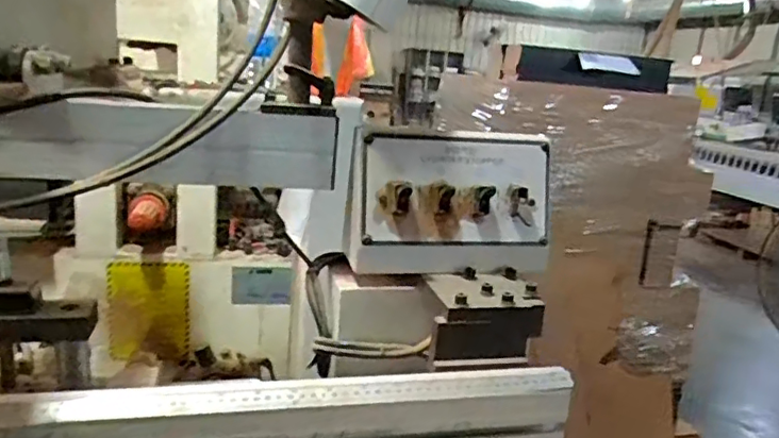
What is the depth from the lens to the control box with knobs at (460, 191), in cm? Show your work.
Edges: (348, 199), (549, 199)
Physical size across the view: about 23.0 cm
Apparent size = 549 - 348 = 201 px
Focal length: about 630 px
Depth = focal length * physical size / apparent size = 630 * 23.0 / 201 = 72.1 cm
